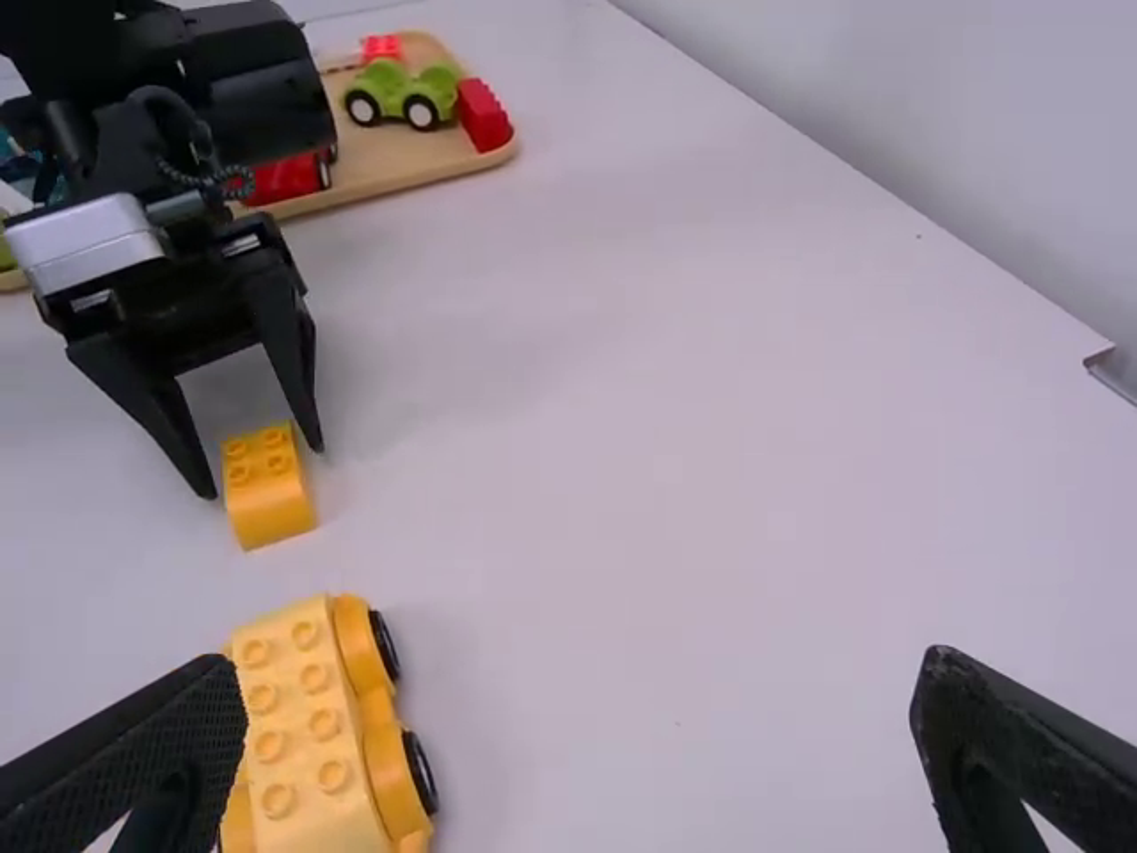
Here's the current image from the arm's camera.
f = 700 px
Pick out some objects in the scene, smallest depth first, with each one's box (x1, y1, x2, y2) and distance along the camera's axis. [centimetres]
red toy block: [457, 78, 513, 153], 49.0 cm
wooden tray: [0, 30, 519, 291], 51.2 cm
green toy car: [343, 59, 460, 132], 53.1 cm
red toy block: [361, 34, 403, 66], 61.0 cm

